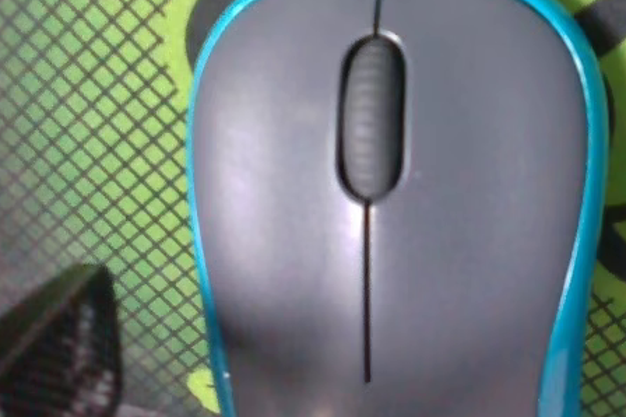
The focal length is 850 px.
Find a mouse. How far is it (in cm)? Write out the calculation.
Pixel: (397, 137)
Opposite edges: (189, 192), (604, 192)
Size in pixels = 604 - 189 = 415 px
Actual size ~ 5.4 cm
Depth = focal length * actual size / size in pixels = 850 * 5.4 / 415 = 11.1 cm
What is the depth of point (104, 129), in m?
0.14
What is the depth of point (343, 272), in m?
0.11
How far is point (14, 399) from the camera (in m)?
0.09
